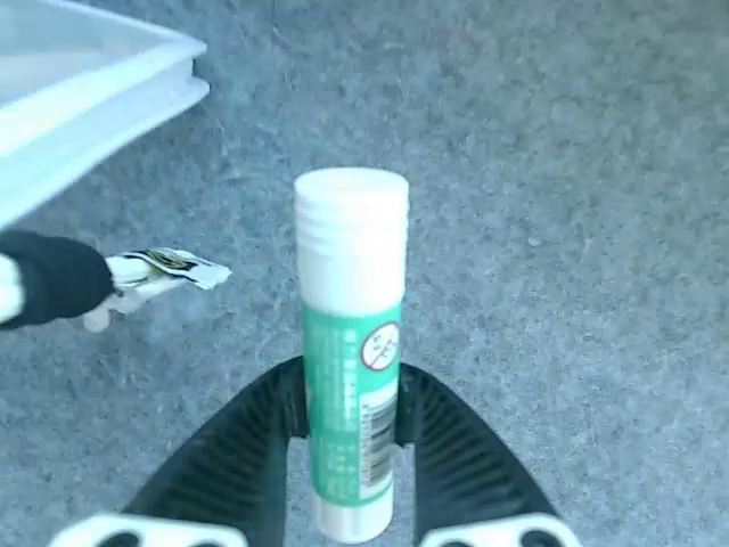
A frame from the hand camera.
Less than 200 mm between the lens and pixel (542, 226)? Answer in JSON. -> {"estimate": false}
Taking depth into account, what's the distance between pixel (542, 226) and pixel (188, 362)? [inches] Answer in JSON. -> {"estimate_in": 7.5}
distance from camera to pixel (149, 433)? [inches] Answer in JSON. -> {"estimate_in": 10.2}
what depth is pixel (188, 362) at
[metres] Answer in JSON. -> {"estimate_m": 0.257}
